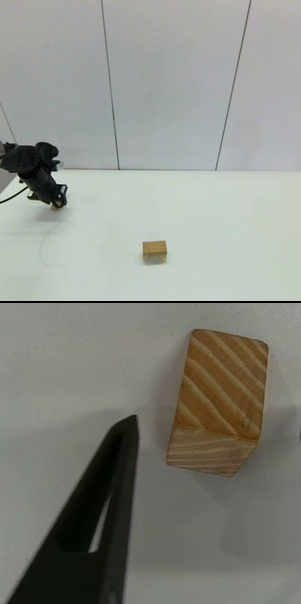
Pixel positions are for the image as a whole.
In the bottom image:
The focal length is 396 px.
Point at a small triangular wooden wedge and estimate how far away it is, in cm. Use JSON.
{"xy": [220, 397], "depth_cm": 11.6}
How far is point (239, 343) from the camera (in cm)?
11.9
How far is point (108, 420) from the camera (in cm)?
13.5
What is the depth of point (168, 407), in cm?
13.3
